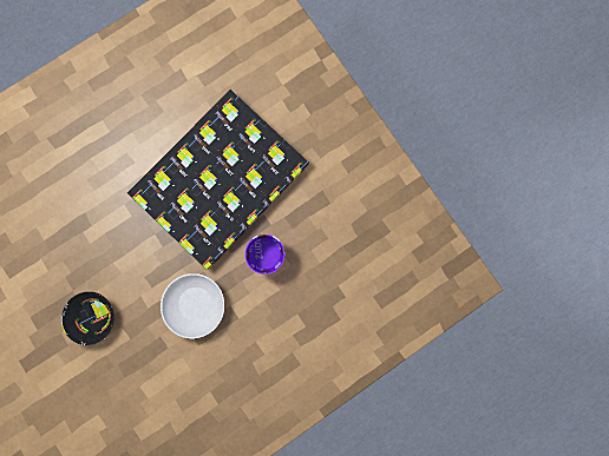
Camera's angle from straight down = 4 deg
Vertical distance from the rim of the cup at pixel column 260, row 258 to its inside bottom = 59 millimetres
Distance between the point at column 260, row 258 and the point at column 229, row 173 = 146 millimetres
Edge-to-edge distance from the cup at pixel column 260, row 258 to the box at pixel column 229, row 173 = 22 millimetres
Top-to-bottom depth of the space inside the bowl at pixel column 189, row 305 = 30 millimetres
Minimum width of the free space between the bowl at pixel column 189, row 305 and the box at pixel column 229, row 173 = 10 millimetres
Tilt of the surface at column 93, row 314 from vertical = 90 deg
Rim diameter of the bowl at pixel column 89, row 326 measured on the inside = 79 millimetres
